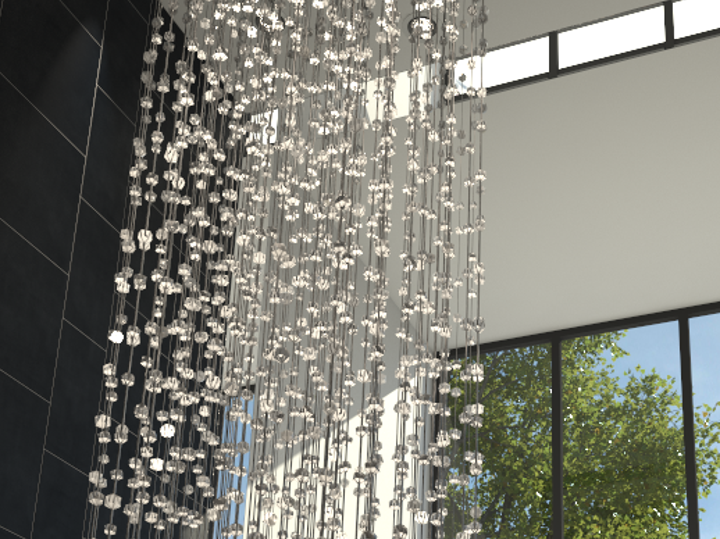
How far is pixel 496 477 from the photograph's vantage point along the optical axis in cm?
790

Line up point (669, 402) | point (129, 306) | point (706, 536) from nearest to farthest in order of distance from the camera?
1. point (129, 306)
2. point (706, 536)
3. point (669, 402)

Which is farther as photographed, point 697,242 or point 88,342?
point 697,242

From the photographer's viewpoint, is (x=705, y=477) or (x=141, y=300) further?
(x=705, y=477)

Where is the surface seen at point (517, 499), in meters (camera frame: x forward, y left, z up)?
(7.74, -1.03, -1.48)

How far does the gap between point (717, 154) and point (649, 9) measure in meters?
1.13

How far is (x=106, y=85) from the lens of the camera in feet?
18.1

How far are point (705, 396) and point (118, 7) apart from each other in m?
4.15

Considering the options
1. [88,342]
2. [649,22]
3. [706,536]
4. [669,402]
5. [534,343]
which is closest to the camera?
[88,342]

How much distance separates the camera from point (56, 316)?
4799 millimetres

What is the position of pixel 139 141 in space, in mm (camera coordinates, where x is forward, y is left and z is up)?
(4453, 753, 416)

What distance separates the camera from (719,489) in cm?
719

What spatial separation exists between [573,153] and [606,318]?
1.71m

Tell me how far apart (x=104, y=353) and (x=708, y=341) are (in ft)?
14.1

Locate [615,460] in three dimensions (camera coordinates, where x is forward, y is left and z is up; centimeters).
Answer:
(759, -164, -119)

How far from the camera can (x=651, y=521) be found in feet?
23.8

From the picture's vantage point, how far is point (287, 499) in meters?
3.56

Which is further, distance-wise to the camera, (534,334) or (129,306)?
(534,334)

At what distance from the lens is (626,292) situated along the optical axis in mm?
7844

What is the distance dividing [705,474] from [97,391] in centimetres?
404

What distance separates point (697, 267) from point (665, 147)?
46.2 inches

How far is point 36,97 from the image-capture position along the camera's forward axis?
504 cm

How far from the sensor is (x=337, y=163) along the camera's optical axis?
4602 mm
